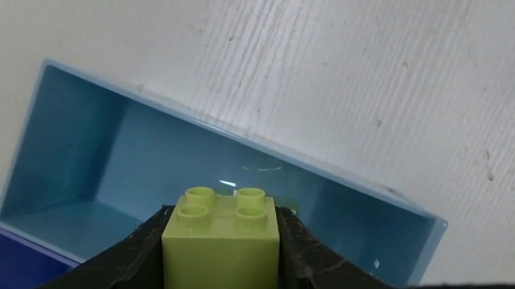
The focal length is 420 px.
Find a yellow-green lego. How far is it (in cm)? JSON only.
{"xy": [220, 239], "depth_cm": 11.0}
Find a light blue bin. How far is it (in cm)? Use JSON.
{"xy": [105, 154], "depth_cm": 23.6}
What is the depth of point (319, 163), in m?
0.224
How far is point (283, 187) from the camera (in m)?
0.226
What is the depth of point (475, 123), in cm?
21.2
